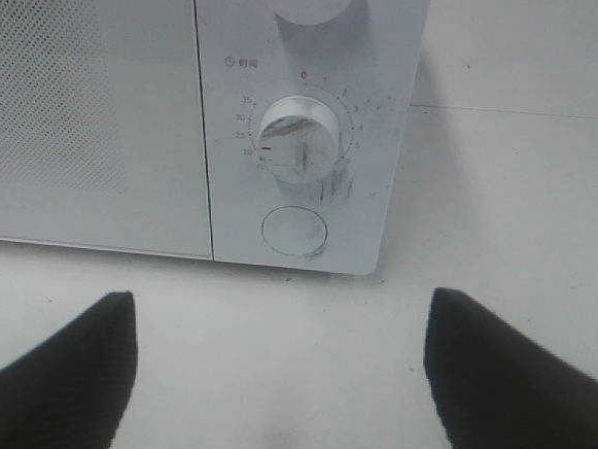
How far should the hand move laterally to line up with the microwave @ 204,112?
left: 3.3 centimeters
